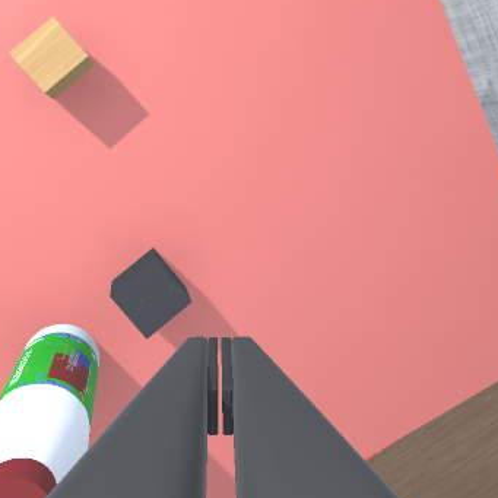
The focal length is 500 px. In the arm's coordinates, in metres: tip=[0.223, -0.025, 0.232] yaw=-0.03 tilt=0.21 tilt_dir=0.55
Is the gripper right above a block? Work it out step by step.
Block: at (149, 292)
Where the gripper would land: (167, 235)
Offset right in the picture ≈ -0.013 m
Offset up in the picture ≈ -0.027 m
Picture right, in the arm's axes = (cos(yaw), sin(yaw)) = (cos(-0.03), sin(-0.03)) = (1.000, -0.030)
Picture up, in the arm's axes = (-sin(yaw), cos(yaw)) = (0.030, 1.000)
Move = offset right × picture right + offset up × picture up = -0.013 × (1.000, -0.030) + (-0.027) × (0.030, 1.000) = (-0.014, -0.027) m
Target = tip + move = (0.223, -0.025) + (-0.014, -0.027) = (0.209, -0.052) m
Length of the move = √((-0.014)² + (-0.027)²) = 0.030 m
Lined up (within 0.02 m)? 0.030 ≥ 0.02, so no
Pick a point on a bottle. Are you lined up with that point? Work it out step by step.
Bottle: at (35, 427)
Where the gripper would land: (167, 235)
Offset right in the picture ≈ -0.066 m
Offset up in the picture ≈ -0.062 m
Picture right, in the arm's axes = (cos(yaw), sin(yaw)) = (cos(-0.03), sin(-0.03)) = (1.000, -0.030)
Picture up, in the arm's axes = (-sin(yaw), cos(yaw)) = (0.030, 1.000)
Move = offset right × picture right + offset up × picture up = -0.066 × (1.000, -0.030) + (-0.062) × (0.030, 1.000) = (-0.068, -0.060) m
Target = tip + move = (0.223, -0.025) + (-0.068, -0.060) = (0.155, -0.085) m
Length of the move = √((-0.068)² + (-0.060)²) = 0.091 m
Lined up (within 0.02 m)? 0.091 ≥ 0.02, so no
